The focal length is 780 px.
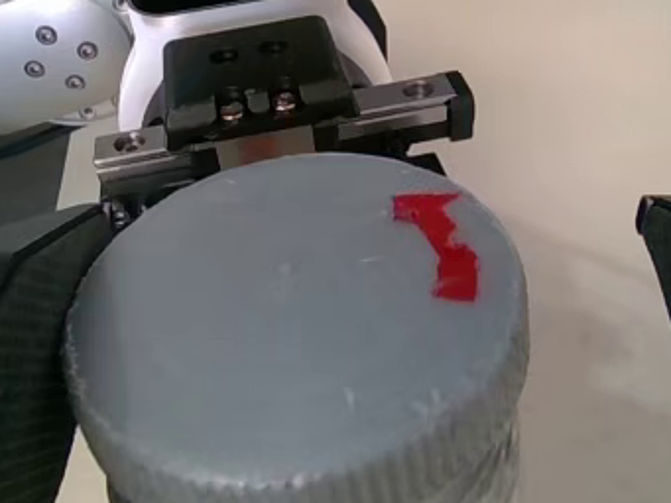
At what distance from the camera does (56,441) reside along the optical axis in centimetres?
7.9

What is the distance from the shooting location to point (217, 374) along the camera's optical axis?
75mm

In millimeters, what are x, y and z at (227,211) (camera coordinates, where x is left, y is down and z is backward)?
(13, -5, -93)

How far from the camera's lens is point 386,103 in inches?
5.90

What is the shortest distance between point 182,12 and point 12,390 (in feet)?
0.356

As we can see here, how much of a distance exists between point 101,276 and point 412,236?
0.033 metres

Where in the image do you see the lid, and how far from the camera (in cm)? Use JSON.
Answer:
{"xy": [296, 354], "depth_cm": 7.6}

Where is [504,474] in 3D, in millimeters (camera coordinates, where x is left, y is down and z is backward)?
(-17, 23, -84)

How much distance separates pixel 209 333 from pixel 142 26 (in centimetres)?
10.6

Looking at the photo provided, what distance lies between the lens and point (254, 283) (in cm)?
8.3

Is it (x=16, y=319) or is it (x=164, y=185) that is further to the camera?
(x=164, y=185)

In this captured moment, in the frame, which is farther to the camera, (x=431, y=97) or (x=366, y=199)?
(x=431, y=97)

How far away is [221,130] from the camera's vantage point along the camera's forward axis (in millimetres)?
143

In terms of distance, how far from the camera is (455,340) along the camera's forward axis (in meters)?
0.074

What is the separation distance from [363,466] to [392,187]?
35mm

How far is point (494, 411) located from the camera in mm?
73

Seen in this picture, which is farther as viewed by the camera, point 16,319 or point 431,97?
point 431,97

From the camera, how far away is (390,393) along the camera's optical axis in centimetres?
7.1
